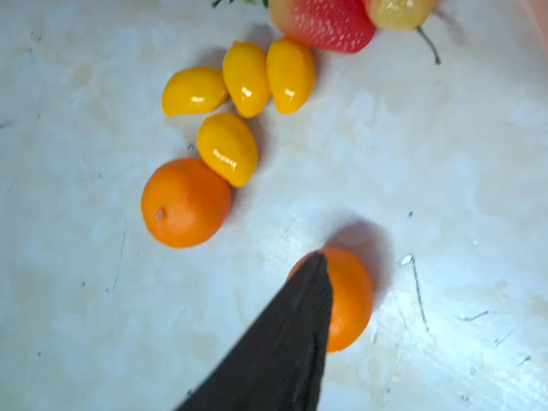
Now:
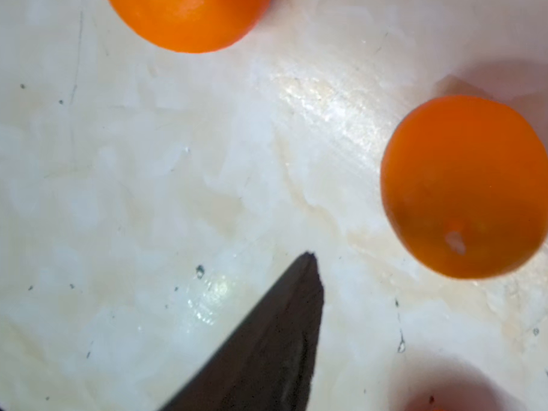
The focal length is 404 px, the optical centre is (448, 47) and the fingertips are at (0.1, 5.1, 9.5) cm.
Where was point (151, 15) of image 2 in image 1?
[167, 231]
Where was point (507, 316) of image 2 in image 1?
[371, 383]
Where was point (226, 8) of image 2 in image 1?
[206, 221]
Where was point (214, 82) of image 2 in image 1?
[199, 262]
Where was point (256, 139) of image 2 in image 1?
[223, 293]
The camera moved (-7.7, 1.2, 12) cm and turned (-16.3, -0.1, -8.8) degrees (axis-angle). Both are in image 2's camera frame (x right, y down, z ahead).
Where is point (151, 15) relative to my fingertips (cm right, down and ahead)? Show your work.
Match in image 1: (167, 231)
Lens distortion: small, but non-square pixels can throw off triangulation
Depth by eye: about 10.2 cm
Right of the camera = (x - centre x) * depth / focal length = (151 - 448) * 10.2 / 404 = -7.5 cm
Down from the camera = (y - centre y) * depth / focal length = (15 - 47) * 10.2 / 404 = -0.8 cm
Offset = (right, down, depth) - fingertips = (-7.5, -0.8, 10.2) - (0.1, 5.1, 9.5) = (-7.6, -5.9, 0.7) cm
Between the fingers? no
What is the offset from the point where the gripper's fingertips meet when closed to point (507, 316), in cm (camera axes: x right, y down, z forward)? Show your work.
Match in image 1: (371, 383)
Lens distortion: small
Without the rotation = (371, 383) rotated by (16.3, 0.1, 8.8) degrees = (349, 210)
Parallax in x = 349 - 507 = -158 px
Pixels from centre = 349 - 448 = -99 px
Depth = (focal length * move right - pixels from centre * move ahead) / parallax = (404 * (-7.7) - (-99) * 12) / (-158) = (-3110.8 - (-1188)) / (-158) = -1922.8 / (-158) = 12.2 cm
Right of the camera: about 1.8 cm
Down from the camera: about 7.6 cm
Offset = (right, down, depth) - fingertips = (1.8, 7.6, 12.2) - (0.1, 5.1, 9.5) = (1.7, 2.5, 2.7) cm
Between the fingers? no
